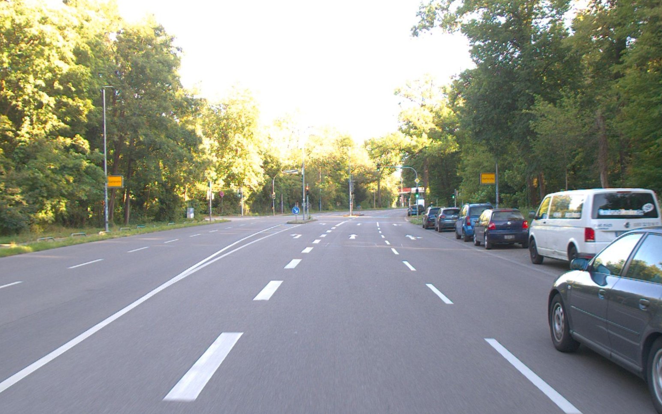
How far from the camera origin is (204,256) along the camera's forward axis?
2103 centimetres

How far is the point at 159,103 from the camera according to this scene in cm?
4728

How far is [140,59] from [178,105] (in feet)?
30.6

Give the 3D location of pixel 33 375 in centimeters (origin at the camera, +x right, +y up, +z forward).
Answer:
(-269, -146, 632)

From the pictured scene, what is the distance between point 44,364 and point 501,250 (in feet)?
65.8

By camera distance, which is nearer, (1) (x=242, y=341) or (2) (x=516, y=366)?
(2) (x=516, y=366)

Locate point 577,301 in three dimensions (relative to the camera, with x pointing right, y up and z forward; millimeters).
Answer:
(2607, -955, 7294)

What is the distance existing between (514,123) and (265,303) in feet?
106

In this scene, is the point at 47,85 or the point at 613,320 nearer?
the point at 613,320

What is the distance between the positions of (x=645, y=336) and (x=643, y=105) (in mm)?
27461

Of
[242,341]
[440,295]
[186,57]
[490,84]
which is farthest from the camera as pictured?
[186,57]

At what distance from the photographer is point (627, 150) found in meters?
36.6

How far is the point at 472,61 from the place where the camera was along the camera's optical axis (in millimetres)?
40803

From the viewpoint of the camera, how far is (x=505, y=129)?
41.7 metres

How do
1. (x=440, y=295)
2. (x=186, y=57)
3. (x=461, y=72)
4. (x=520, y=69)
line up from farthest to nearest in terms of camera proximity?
(x=186, y=57) > (x=461, y=72) > (x=520, y=69) > (x=440, y=295)

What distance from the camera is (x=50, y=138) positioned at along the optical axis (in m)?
42.0

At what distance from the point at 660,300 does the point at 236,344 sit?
14.6ft

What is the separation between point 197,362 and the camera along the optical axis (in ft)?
22.6

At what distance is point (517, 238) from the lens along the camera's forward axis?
2574 cm

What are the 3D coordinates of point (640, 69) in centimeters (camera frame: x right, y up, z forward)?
(1276, 538, 2835)

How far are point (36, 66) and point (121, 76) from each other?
14.4 meters

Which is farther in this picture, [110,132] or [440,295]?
[110,132]

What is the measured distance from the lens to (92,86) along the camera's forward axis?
3759 cm
